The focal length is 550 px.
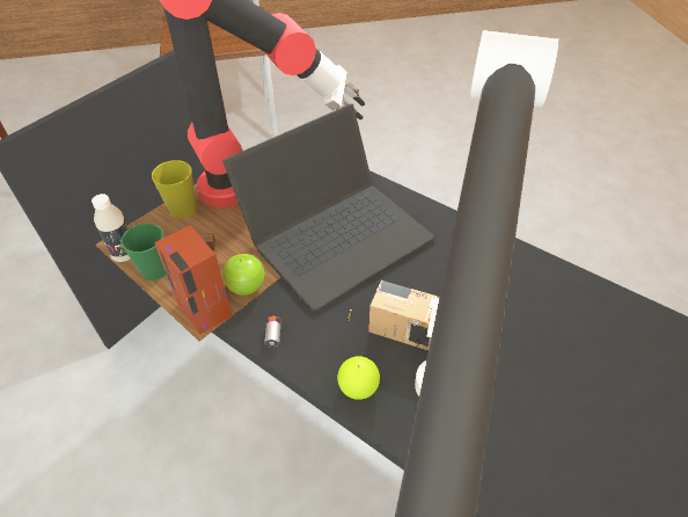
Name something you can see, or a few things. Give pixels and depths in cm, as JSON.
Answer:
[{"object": "laptop", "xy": [321, 209], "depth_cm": 118.6}, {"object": "bottle", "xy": [110, 226], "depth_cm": 104.1}, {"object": "cup", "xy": [177, 193], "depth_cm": 113.1}, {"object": "battery", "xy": [272, 332], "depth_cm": 96.7}]

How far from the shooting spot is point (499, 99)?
43.5 cm

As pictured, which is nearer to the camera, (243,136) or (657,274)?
(657,274)

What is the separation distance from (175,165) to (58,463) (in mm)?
948

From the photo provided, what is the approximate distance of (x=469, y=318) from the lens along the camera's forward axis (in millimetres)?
346

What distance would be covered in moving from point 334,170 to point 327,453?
0.814 metres

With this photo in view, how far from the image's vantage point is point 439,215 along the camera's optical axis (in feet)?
3.932

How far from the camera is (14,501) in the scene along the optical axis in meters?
1.453

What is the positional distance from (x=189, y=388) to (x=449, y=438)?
1487 millimetres

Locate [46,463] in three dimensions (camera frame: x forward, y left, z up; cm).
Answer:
(152.0, 82.5, -56.8)

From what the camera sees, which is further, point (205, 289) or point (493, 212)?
point (205, 289)

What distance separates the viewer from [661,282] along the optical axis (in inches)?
76.01

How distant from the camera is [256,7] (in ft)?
3.321

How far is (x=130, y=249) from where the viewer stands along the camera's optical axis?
1.051 metres

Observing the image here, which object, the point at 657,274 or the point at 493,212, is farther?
the point at 657,274

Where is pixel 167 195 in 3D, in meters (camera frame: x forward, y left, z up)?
(1.134, 0.367, 0.131)

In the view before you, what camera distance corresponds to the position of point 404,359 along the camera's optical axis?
957 millimetres

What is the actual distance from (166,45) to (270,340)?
5.476 feet
